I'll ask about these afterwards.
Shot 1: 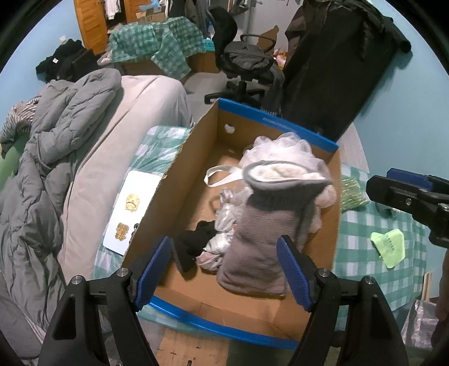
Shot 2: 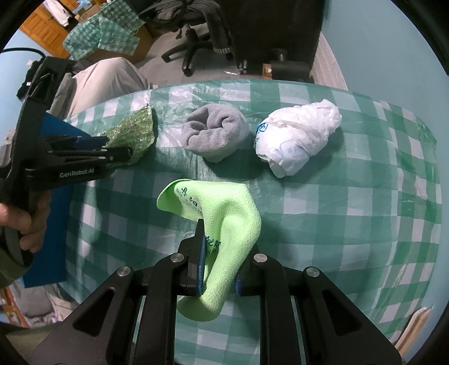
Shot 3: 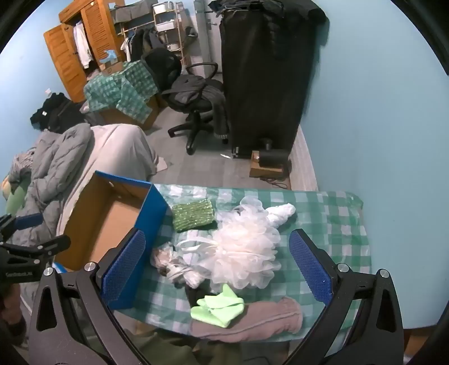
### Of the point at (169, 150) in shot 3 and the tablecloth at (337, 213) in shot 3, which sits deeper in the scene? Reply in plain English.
Comparing the tablecloth at (337, 213) in shot 3 and the point at (169, 150) in shot 3, the more distant object is the point at (169, 150) in shot 3.

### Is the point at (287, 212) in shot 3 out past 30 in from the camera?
No.

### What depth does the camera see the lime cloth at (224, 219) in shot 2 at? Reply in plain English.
Relative to the camera, the lime cloth at (224, 219) in shot 2 sits at a depth of 3.5 in.

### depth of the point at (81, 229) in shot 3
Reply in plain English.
The distance between the lens and the point at (81, 229) in shot 3 is 13.7 in.

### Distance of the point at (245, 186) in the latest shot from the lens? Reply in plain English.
The z-distance from the camera to the point at (245, 186) in the latest shot is 53.1 in.

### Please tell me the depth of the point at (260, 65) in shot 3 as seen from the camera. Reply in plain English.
The depth of the point at (260, 65) in shot 3 is 29.6 in.

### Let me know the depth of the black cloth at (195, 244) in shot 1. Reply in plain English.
The z-distance from the camera to the black cloth at (195, 244) in shot 1 is 9.3 in.

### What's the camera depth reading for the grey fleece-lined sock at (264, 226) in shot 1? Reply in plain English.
The depth of the grey fleece-lined sock at (264, 226) in shot 1 is 6.2 in.

